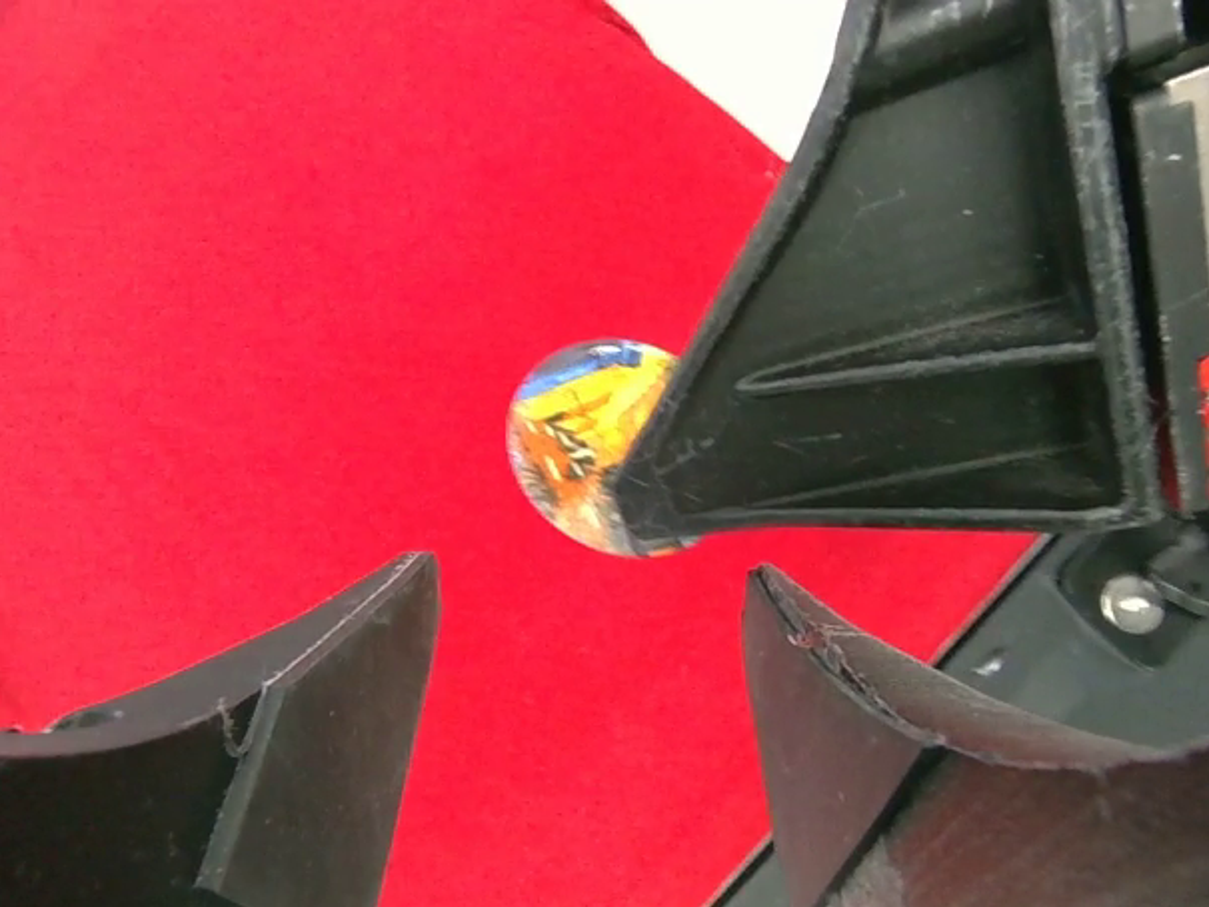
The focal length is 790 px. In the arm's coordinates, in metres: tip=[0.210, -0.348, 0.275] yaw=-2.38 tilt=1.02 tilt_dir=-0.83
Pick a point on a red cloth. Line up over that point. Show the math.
Red cloth: at (290, 234)
Where the gripper would land: (589, 588)
Offset right in the image ≈ -0.161 m
Offset up in the image ≈ 0.182 m
Image right, in the arm's axes = (cos(yaw), sin(yaw)) = (cos(-2.38), sin(-2.38)) = (-0.724, -0.690)
Image up, in the arm's axes = (-sin(yaw), cos(yaw)) = (0.690, -0.724)
Move = offset right × image right + offset up × image up = -0.161 × (-0.724, -0.690) + 0.182 × (0.690, -0.724) = (0.242, -0.021) m
Goal = tip + move = (0.210, -0.348) + (0.242, -0.021) = (0.452, -0.369) m
Distance to move = √(0.242² + (-0.021)²) = 0.243 m
Lined up to begin with (within 0.02 m)? 0.243 ≥ 0.02, so no
